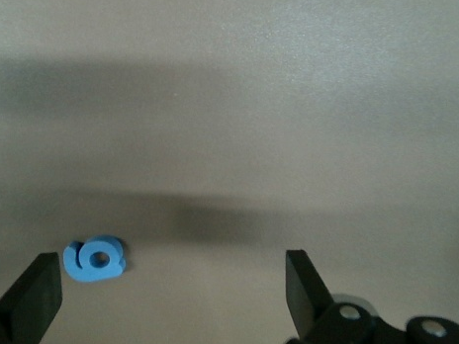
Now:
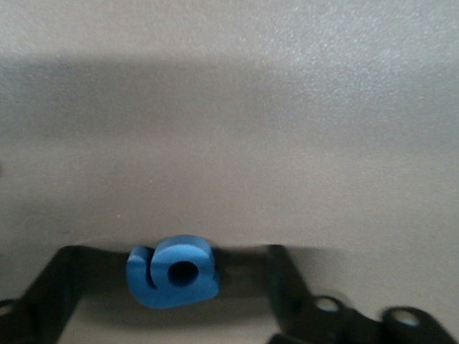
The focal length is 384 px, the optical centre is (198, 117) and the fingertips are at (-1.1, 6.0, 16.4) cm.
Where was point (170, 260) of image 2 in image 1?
[91, 250]
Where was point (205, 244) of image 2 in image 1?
[116, 241]
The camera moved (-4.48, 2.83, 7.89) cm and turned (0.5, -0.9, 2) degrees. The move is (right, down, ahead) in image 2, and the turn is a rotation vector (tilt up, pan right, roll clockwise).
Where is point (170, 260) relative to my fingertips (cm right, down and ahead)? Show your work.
Match in image 1: (91, 250)
Lens distortion: small
Corrected for the turn = (91, 250) rotated by (-0.5, 0.9, -2) degrees = (102, 257)
Disparity in x = 102 − 170 = -68 px
Pixels from centre = 102 − 198 = -96 px
Depth = (focal length × move right − pixels from centre × move ahead) ÷ disparity = (384 × (-4.48) − (-96) × 7.89) ÷ (-68) = (-1720.32 − (-757.44)) ÷ (-68) = -962.88 ÷ (-68) = 14.2 cm
Right of the camera = (x − centre x) × depth ÷ focal length = (170 − 198) × 14.2 ÷ 384 = -1.0 cm
Down from the camera = (y − centre y) × depth ÷ focal length = (260 − 117) × 14.2 ÷ 384 = 5.3 cm
Offset = (right, down, depth) − fingertips = (-1.0, 5.3, 14.2) − (-1.1, 6.0, 16.4) = (0.1, -0.7, -2.2) cm
Between the fingers? yes
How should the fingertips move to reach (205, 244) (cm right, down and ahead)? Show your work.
Match in image 1: (116, 241)
Lens distortion: small
Corrected for the turn = (116, 241) rotated by (-0.5, 0.9, -2) degrees = (126, 247)
Disparity in x = 126 − 205 = -79 px
Pixels from centre = 126 − 198 = -72 px
Depth = (focal length × move right − pixels from centre × move ahead) ÷ disparity = (384 × (-4.48) − (-72) × 7.89) ÷ (-79) = (-1720.32 − (-568.08)) ÷ (-79) = -1152.24 ÷ (-79) = 14.6 cm
Right of the camera = (x − centre x) × depth ÷ focal length = (205 − 198) × 14.6 ÷ 384 = 0.3 cm
Down from the camera = (y − centre y) × depth ÷ focal length = (244 − 117) × 14.6 ÷ 384 = 4.8 cm
Offset = (right, down, depth) − fingertips = (0.3, 4.8, 14.6) − (-1.1, 6.0, 16.4) = (1.4, -1.2, -1.8) cm
Between the fingers? maybe
